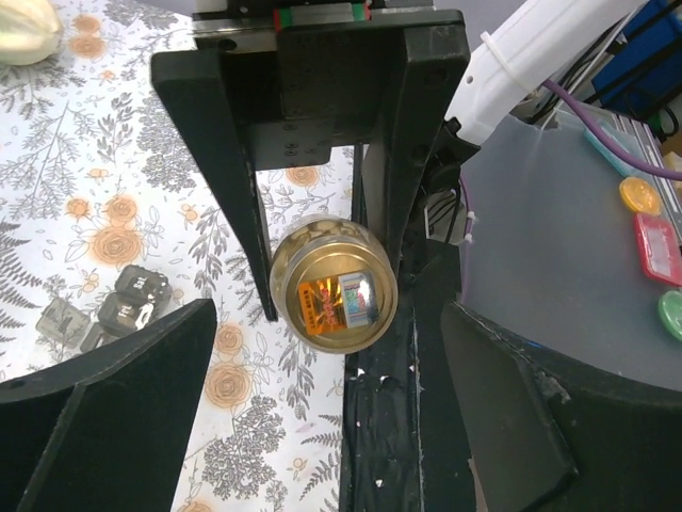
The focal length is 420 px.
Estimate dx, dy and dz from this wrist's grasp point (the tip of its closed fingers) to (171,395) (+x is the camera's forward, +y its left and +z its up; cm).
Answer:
(-4.0, 4.1, -1.8)

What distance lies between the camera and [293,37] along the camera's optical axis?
129 millimetres

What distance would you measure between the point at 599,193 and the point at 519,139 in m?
0.15

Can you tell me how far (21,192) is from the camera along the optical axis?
39.6 centimetres

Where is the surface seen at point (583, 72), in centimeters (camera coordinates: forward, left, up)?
(61.6, -37.4, 28.0)

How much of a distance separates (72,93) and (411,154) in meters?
0.47

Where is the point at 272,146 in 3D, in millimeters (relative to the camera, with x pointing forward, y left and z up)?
(193, 28, 52)

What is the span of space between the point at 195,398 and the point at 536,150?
0.69 metres

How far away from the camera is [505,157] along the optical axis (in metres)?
0.63

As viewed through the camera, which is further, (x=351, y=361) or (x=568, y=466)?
(x=351, y=361)

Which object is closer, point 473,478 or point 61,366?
point 61,366

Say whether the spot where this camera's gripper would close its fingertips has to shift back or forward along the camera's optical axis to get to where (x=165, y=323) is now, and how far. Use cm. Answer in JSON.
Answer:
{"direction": "back", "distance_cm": 3.5}

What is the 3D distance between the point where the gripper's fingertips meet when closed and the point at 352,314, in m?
0.01

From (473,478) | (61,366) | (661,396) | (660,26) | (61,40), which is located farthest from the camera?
(660,26)

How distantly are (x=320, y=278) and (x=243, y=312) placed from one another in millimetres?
282

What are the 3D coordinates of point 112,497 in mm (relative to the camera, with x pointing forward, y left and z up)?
(82, 44, -47)

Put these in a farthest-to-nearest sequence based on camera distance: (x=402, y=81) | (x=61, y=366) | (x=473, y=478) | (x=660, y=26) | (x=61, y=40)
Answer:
(x=660, y=26) > (x=61, y=40) > (x=473, y=478) > (x=402, y=81) > (x=61, y=366)

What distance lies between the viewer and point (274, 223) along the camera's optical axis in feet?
1.51

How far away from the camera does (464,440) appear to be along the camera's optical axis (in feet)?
1.33

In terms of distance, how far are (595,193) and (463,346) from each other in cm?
66.3

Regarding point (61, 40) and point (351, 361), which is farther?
point (61, 40)

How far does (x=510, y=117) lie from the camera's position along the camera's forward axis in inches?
27.08

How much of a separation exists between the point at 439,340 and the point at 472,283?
9.7cm

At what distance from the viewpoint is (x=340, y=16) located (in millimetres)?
129

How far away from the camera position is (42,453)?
6.1 centimetres

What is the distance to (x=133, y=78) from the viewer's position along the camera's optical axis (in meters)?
0.50

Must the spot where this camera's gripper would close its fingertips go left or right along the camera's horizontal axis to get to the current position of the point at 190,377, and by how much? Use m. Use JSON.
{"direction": "left", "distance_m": 0.041}
